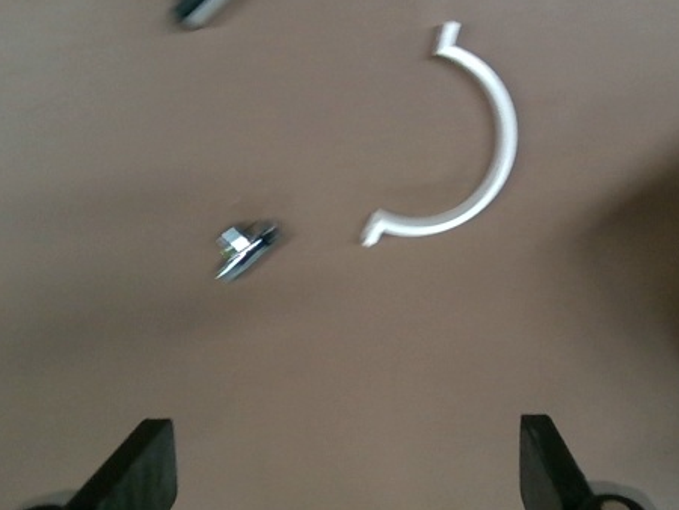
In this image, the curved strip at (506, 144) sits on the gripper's right.
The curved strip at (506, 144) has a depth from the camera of 19.3 inches.
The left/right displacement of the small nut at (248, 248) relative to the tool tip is 4.2 inches to the left.
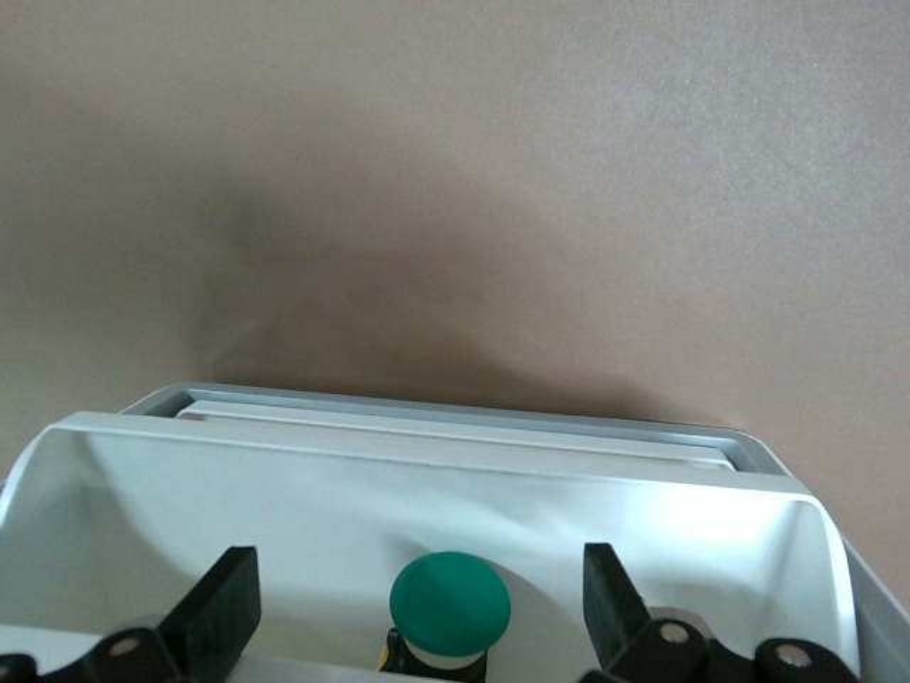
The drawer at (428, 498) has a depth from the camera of 7.0 inches.
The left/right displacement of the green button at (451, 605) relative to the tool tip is 0.3 inches to the right.
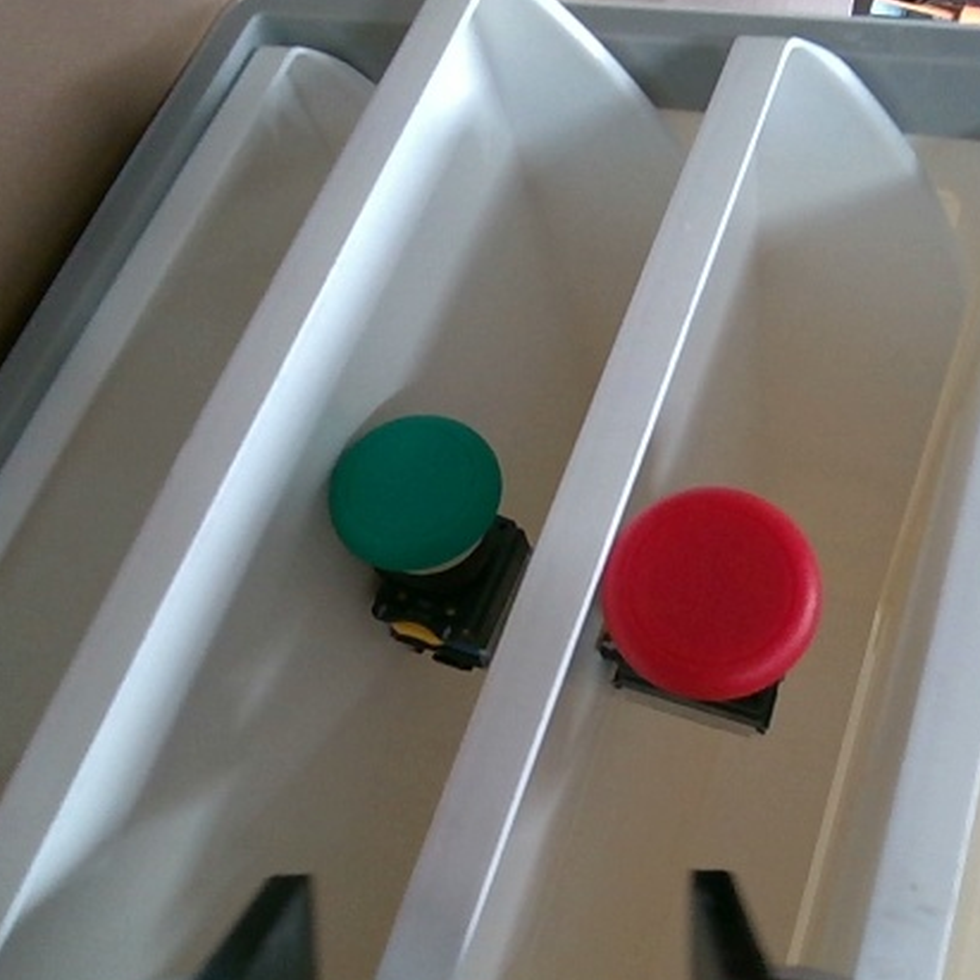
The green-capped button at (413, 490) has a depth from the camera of 7.9 inches.
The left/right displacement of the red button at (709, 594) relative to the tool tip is 1.4 inches to the right.
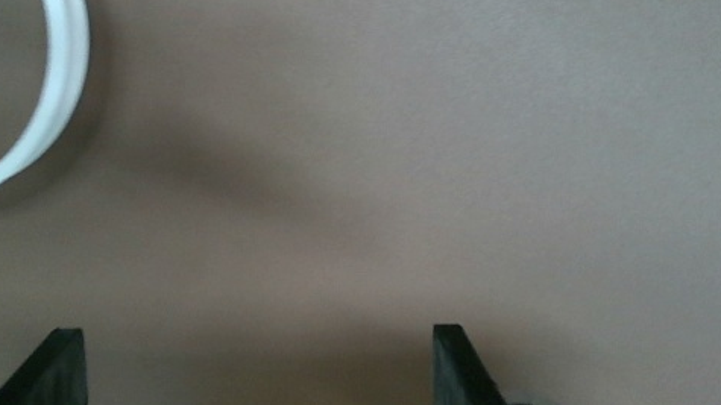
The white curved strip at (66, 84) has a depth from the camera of 9.9 inches.
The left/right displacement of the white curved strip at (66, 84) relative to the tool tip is 3.5 inches to the left.
